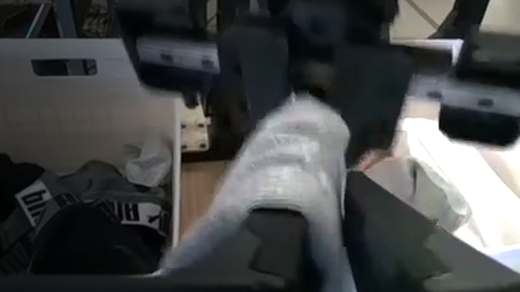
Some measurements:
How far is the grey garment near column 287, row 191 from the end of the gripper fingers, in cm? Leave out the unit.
2.5
